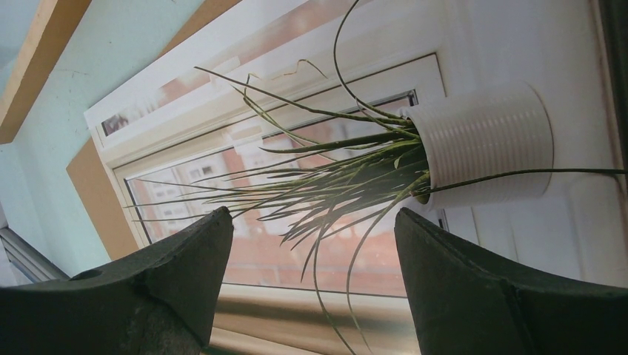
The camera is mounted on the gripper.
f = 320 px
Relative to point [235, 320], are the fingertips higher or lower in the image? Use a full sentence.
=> In the image, the fingertips appear higher than point [235, 320].
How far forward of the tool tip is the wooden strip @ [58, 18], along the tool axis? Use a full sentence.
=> Counting only the direction the gripper points, the wooden strip @ [58, 18] is ahead of the jaw tips by 6.5 inches.
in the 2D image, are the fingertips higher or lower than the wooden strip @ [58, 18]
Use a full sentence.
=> The fingertips are lower in the 2D image.
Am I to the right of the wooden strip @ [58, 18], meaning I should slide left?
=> Yes
